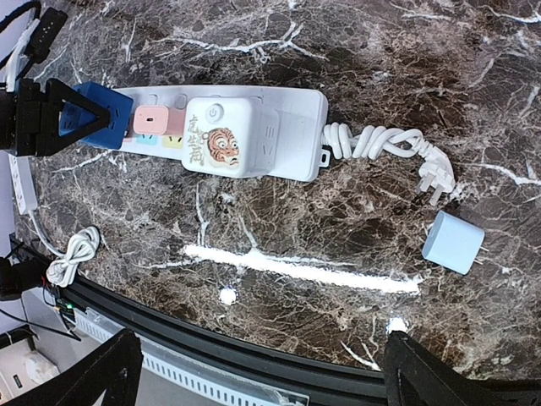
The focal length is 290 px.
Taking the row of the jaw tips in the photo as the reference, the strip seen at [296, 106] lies above it.
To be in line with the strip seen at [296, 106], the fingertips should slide 0.027 m right.
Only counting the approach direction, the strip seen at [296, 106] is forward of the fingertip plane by 0.183 m.
